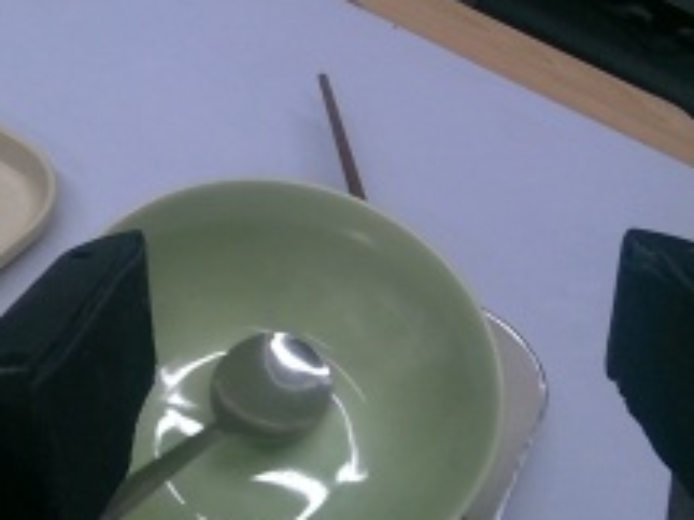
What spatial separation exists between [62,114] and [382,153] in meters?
0.150

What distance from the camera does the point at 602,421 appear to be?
278 millimetres

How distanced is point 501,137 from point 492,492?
0.675ft

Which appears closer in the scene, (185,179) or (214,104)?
(185,179)

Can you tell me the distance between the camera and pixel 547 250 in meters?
0.332

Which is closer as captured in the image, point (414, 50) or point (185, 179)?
point (185, 179)

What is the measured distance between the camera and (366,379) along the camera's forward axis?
23.8cm

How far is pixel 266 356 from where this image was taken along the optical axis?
8.99 inches

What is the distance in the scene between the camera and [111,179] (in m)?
0.289

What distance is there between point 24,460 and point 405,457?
160 millimetres

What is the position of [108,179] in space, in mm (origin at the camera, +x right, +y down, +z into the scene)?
(-100, -34, 288)

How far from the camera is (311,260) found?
0.763 ft

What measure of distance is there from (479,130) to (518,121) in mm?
29

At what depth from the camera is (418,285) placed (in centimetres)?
22.0

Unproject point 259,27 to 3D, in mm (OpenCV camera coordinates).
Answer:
(-49, -130, 383)

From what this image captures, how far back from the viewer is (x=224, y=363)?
221 millimetres

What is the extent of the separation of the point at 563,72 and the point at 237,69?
23.5cm

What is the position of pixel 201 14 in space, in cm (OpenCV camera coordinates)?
(-8.0, -13.6, 37.8)

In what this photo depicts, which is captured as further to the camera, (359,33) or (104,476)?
(359,33)

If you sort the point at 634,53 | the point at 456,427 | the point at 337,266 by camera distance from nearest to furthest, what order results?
1. the point at 456,427
2. the point at 337,266
3. the point at 634,53

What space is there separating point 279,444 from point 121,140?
15.6cm

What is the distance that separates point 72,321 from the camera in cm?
7.3

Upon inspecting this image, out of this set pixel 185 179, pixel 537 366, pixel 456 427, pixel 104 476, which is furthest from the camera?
pixel 185 179
